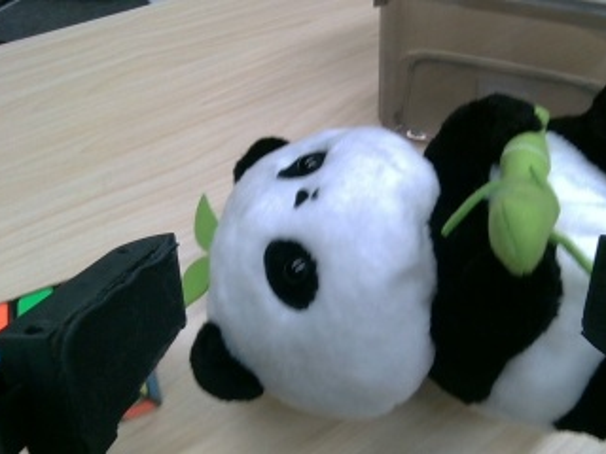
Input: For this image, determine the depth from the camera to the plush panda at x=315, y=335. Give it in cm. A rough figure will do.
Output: 15
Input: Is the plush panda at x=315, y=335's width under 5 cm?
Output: No
